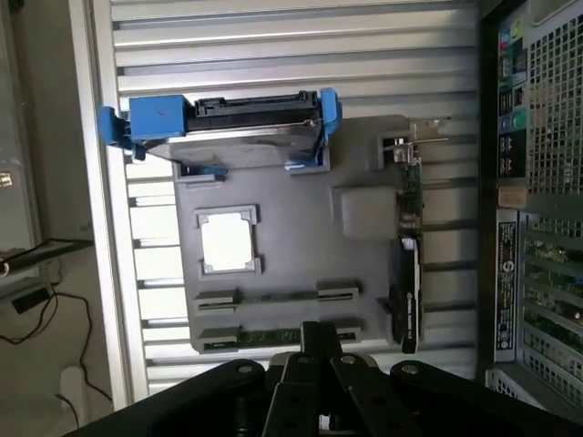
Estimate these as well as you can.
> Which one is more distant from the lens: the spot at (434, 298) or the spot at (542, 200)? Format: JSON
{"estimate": "spot at (434, 298)"}
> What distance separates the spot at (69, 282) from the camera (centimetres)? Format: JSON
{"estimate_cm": 122.1}
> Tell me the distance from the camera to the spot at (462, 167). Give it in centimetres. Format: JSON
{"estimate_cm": 33.1}
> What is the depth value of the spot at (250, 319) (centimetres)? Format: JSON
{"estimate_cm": 33.9}
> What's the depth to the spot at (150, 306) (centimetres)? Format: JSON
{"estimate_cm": 34.6}
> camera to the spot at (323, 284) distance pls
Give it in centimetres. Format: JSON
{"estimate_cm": 33.1}
